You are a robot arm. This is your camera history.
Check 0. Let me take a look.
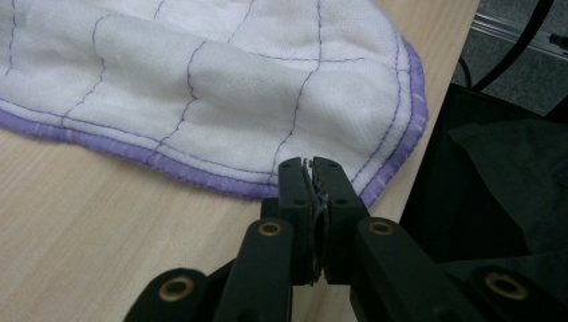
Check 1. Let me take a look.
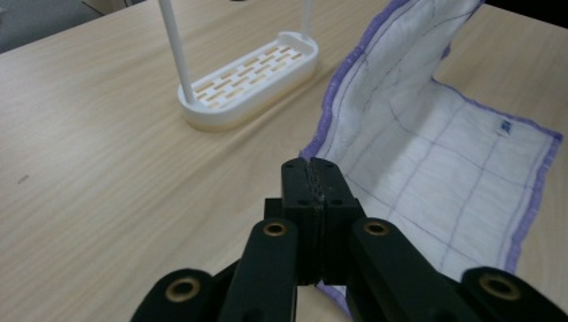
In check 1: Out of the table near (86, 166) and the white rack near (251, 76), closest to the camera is the table.
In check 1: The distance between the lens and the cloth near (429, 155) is 261mm.
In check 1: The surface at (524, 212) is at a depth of 228mm.
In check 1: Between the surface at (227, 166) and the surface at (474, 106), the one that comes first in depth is the surface at (227, 166).
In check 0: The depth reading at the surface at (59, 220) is 106mm.
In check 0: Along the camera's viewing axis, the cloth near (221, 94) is 122mm out.
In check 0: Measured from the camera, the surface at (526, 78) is 919mm away.
